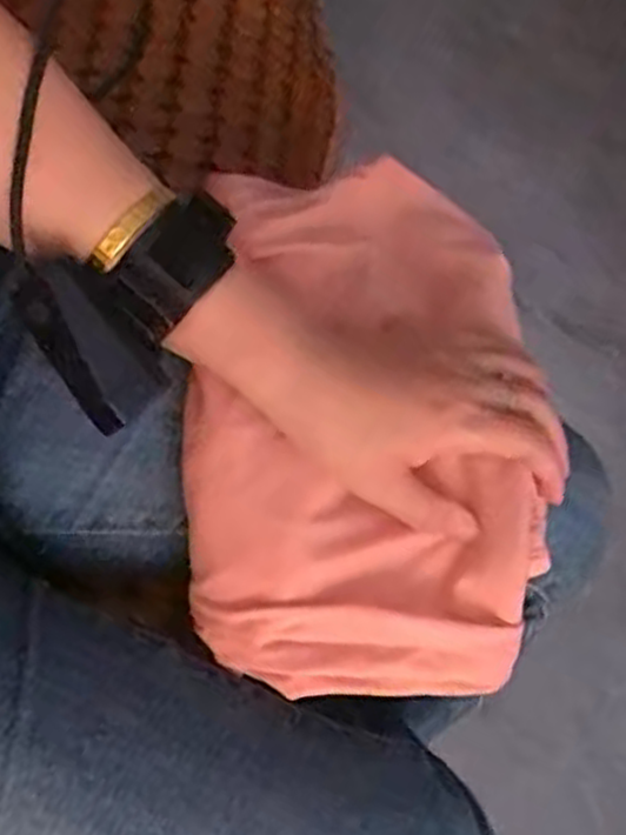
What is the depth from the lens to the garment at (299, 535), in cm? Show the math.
Opposite edges: (382, 156), (413, 696)
Physical size across the line of sight: about 25.7 cm
Size in the image = sqrt((413 - 382)^2 + (696 - 156)^2) = 541 px
Focal length: about 890 px
Depth = focal length * physical size / size in the image = 890 * 25.7 / 541 = 42.3 cm
